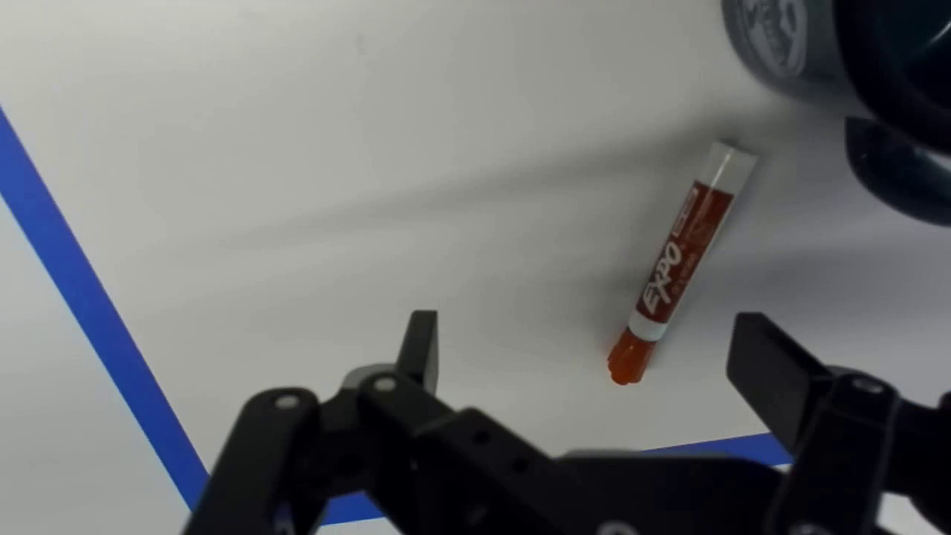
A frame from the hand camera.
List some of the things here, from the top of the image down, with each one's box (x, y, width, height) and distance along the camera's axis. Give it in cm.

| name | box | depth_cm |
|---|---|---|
| dark blue mug | [722, 0, 229, 226] | 13.1 |
| blue tape | [0, 109, 208, 399] | 25.6 |
| red Expo marker | [608, 143, 149, 242] | 23.0 |

